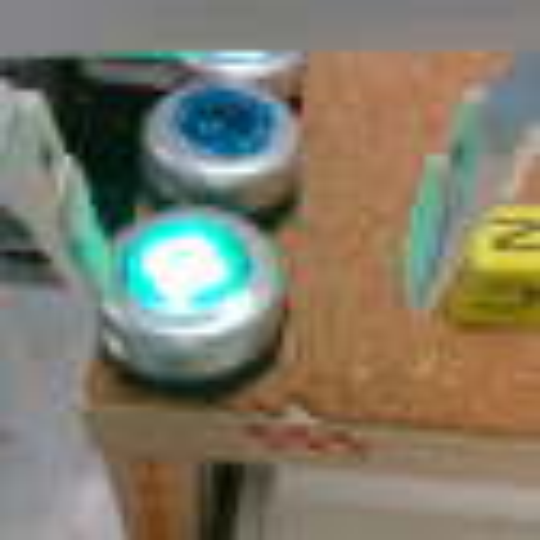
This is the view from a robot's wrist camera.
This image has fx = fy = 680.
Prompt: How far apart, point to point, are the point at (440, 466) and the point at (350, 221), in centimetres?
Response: approximately 11.0 cm

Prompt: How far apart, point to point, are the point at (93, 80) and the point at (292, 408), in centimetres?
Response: approximately 173.1 cm

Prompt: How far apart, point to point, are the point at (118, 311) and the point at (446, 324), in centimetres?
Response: approximately 12.6 cm

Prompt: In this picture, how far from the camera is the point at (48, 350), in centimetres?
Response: approximately 76.5 cm

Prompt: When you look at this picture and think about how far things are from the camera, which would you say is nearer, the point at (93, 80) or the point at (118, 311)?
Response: the point at (118, 311)

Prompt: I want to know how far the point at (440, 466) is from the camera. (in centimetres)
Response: approximately 25.4 cm

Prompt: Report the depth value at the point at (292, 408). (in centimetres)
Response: approximately 24.1 cm

